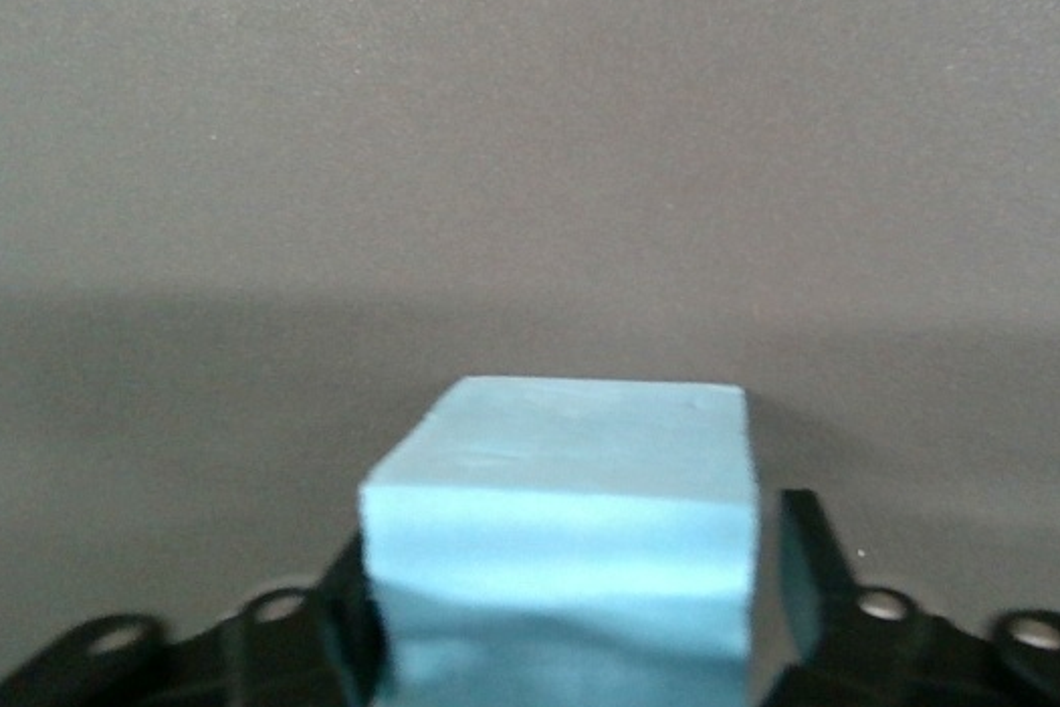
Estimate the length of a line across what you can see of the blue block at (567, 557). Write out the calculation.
Real span ≈ 5.7 cm
Endpoints: (366, 557), (756, 557)
Span in pixels = 756 - 366 = 390 px
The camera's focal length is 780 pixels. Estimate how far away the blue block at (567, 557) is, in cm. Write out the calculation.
Depth = focal length × real span / span in pixels = 780 × 5.7 / 390 = 11.4 cm
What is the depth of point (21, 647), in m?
0.190
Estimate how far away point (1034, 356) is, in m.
0.171
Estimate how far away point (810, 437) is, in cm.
17.6
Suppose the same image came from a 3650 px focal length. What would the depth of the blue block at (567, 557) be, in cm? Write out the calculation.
Depth = focal length × real span / span in pixels = 3650 × 5.7 / 390 = 53.3 cm
